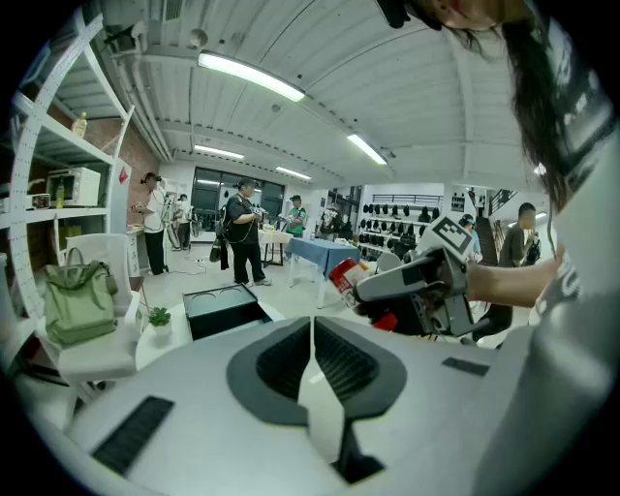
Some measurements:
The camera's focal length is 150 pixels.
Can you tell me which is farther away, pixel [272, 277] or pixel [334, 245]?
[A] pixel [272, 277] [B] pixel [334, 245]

A

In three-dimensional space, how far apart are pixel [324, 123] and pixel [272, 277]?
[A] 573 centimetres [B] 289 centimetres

B

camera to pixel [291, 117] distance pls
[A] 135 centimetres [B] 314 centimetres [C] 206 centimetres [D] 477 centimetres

C

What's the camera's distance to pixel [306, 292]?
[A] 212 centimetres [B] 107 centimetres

A

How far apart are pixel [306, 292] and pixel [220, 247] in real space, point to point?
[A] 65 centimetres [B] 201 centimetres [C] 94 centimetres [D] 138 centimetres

D

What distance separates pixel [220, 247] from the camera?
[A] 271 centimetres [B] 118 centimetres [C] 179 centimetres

C

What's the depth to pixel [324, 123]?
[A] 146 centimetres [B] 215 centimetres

B

